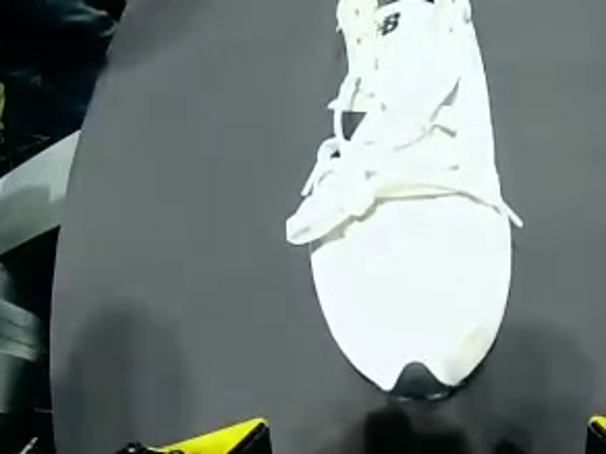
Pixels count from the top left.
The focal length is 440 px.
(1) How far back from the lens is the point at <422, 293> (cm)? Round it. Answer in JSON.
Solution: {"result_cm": 16}
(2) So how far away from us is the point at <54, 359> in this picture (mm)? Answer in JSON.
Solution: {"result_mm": 306}
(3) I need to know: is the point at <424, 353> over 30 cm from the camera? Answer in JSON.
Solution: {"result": false}
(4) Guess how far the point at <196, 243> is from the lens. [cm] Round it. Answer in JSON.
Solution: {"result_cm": 30}
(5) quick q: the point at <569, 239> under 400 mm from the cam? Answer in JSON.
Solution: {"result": true}
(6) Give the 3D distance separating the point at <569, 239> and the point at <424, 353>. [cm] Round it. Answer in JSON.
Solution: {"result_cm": 13}
